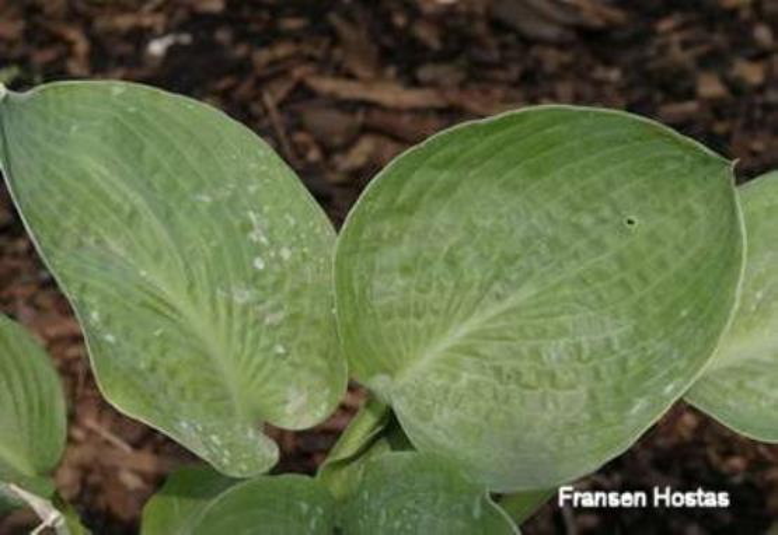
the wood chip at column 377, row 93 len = 2.8 in.
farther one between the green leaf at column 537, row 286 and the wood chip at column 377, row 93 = The wood chip.
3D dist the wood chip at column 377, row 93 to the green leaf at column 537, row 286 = 18.5 in.
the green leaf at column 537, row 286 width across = 5.1 in.
